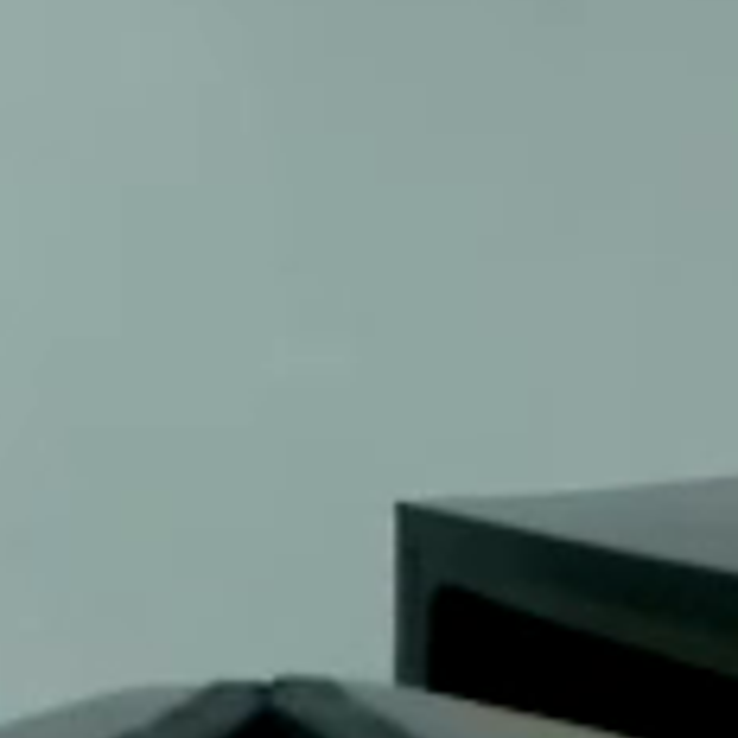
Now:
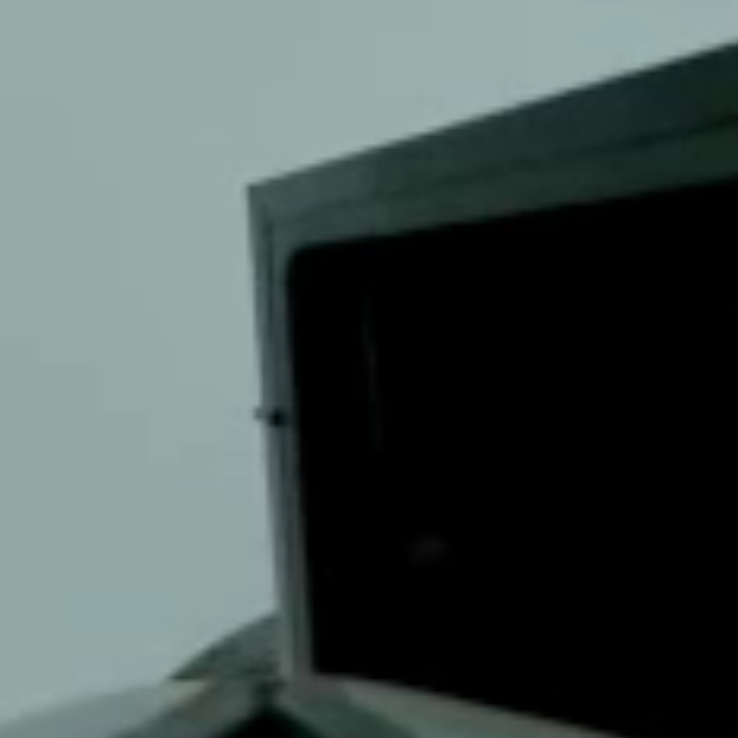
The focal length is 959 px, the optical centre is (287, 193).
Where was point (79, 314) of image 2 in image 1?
[198, 484]
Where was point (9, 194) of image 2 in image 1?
[140, 362]
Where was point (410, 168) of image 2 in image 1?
[570, 567]
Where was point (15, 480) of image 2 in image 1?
[123, 639]
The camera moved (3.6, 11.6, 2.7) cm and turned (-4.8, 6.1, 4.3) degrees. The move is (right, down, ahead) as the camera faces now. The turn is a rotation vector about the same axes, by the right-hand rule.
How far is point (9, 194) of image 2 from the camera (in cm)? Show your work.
Same point in image 1: (140, 362)
Lens distortion: small
Without the rotation = (140, 362) rotated by (4.8, -6.1, -4.3) degrees = (46, 297)
Disparity in y = 297 − 194 = 103 px
Pixels from centre = 297 − 193 = 104 px
Depth = (focal length × move down − pixels from centre × move ahead) ÷ disparity = (959 × 11.6 − 104 × 2.7) ÷ 103 = (11124.4 − 280.8) ÷ 103 = 10843.6 ÷ 103 = 105.3 cm
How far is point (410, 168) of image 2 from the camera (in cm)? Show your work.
Same point in image 1: (570, 567)
Lens distortion: too large to triangulate
Depth ≈ 34.5 cm
